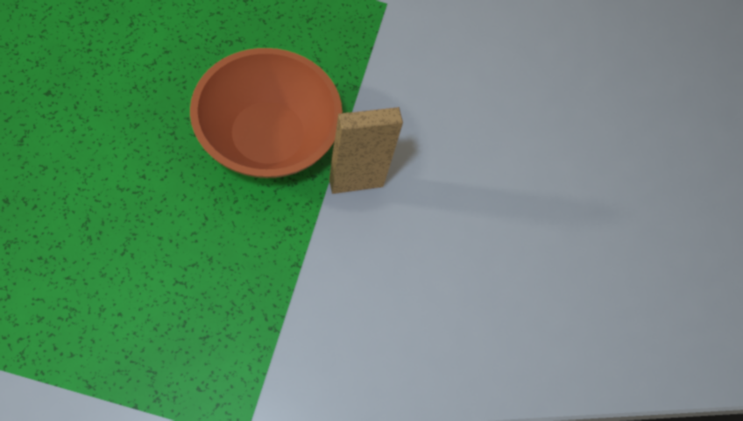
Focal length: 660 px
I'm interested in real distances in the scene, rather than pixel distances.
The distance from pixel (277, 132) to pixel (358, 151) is 8.3 centimeters.
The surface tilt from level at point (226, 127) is 47°.
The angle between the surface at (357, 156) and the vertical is 0°.
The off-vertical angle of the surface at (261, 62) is 25°.
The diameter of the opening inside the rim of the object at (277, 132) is 8.7 centimeters.
